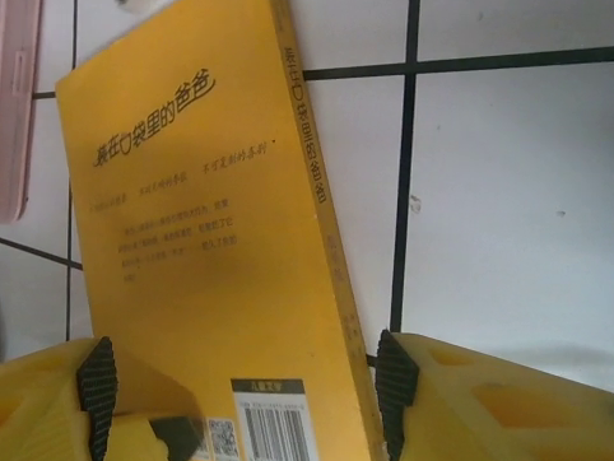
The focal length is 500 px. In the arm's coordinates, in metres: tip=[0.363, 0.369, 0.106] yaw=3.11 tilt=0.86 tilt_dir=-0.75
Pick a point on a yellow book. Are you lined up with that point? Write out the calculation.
Yellow book: pixel (215, 270)
Going straight down, the gripper lands at: (431, 293)
Offset right in the image ≈ -0.080 m
Offset up in the image ≈ 0.003 m
Image right, in the arm's axes = (cos(yaw), sin(yaw)) = (cos(3.11), sin(3.11)) = (-1.000, 0.032)
Image up, in the arm's axes = (-sin(yaw), cos(yaw)) = (-0.032, -1.000)
Move = offset right · image right + offset up · image up = -0.080 · (-1.000, 0.032) + 0.003 · (-0.032, -1.000) = (0.080, -0.006) m
New position = tip + move = (0.363, 0.369) + (0.080, -0.006) = (0.443, 0.363) m
Length of the move = √(0.080² + (-0.006)²) = 0.080 m
Lined up (within 0.02 m)? 0.080 ≥ 0.02, so no
